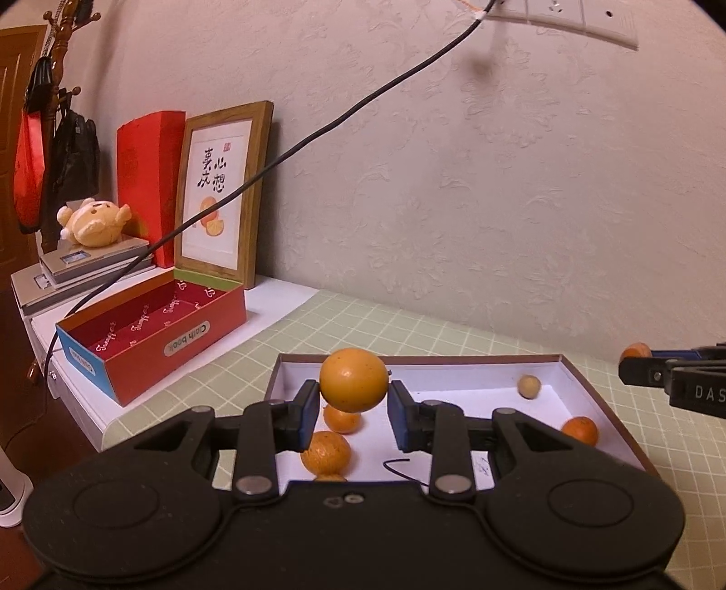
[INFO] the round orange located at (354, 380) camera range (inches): 5.7
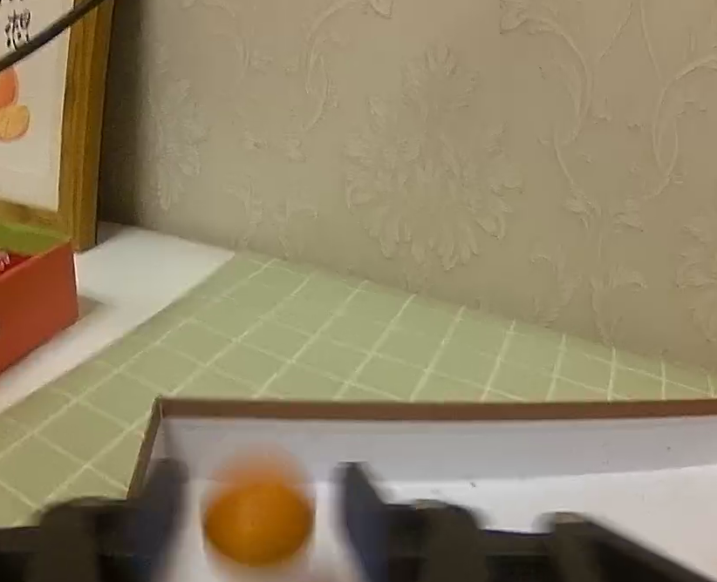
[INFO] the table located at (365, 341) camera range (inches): 16.0
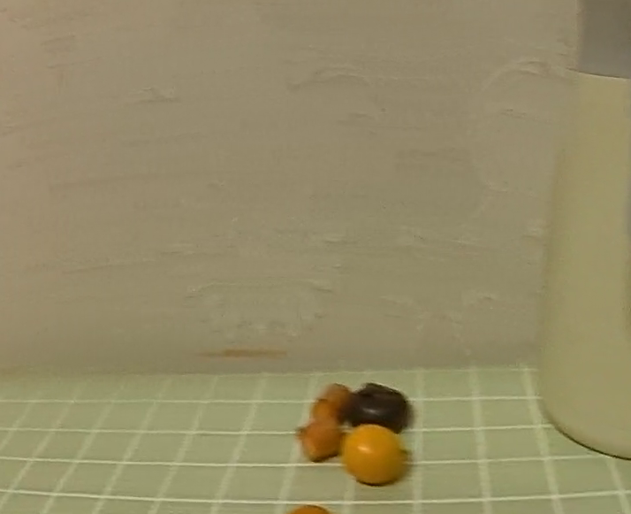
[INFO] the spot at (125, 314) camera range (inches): 20.4
